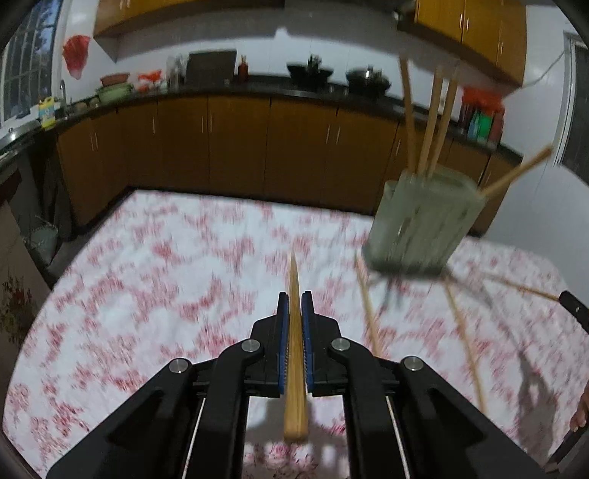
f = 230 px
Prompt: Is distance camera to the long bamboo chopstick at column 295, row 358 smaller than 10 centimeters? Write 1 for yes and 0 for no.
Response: 1

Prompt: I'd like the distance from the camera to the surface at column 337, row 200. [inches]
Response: 61.4 inches

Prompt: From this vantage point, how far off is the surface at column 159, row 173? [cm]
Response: 147.2 centimeters

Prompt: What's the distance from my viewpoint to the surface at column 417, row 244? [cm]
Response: 27.8 centimeters

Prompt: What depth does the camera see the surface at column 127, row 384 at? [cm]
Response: 14.5 centimeters

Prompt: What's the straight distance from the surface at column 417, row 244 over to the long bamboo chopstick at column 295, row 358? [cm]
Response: 25.8 centimeters

